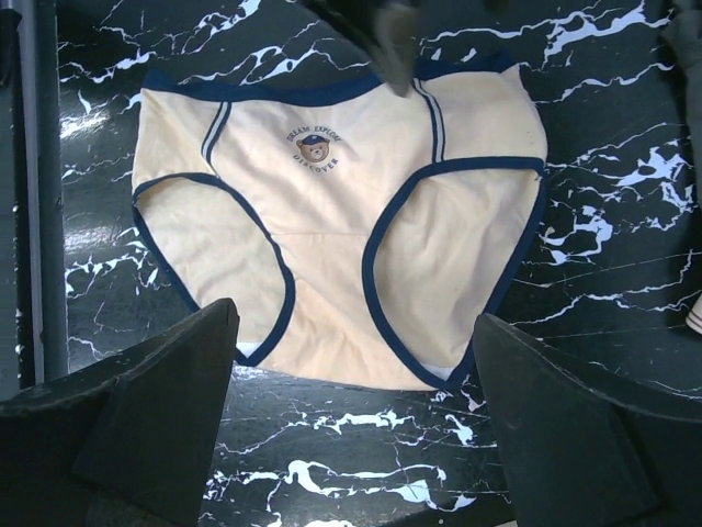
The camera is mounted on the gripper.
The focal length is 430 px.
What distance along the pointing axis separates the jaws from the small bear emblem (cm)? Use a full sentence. For the fingertips to be even with the small bear emblem, the arm must advance 16.8 cm.
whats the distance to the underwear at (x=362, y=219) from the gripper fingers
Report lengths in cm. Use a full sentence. The underwear at (x=362, y=219) lies roughly 13.7 cm from the fingertips.
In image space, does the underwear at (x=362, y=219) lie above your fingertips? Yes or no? Yes.
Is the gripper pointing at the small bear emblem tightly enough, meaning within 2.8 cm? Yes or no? No
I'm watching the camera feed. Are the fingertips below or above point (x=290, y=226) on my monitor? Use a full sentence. In the image, the fingertips are below point (x=290, y=226).
